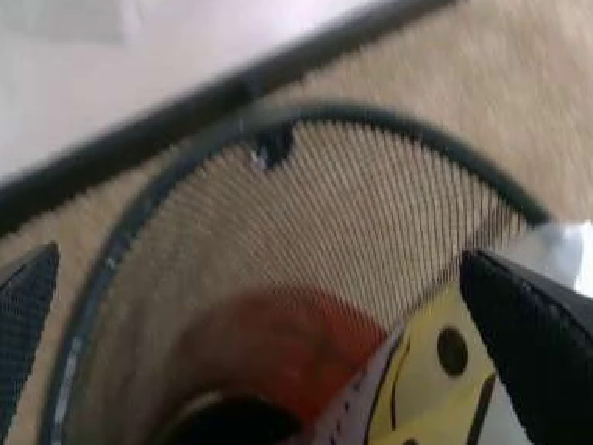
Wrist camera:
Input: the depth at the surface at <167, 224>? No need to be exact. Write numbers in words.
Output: eight inches
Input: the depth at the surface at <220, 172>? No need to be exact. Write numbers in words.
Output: nine inches
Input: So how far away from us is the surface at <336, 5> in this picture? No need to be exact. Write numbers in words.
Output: twenty-two inches
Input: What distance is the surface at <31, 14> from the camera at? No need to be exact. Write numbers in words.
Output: nine inches
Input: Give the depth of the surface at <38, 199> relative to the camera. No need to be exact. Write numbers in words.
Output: sixteen inches
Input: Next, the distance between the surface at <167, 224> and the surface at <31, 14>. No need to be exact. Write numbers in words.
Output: four inches
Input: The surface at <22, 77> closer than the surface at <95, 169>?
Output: yes
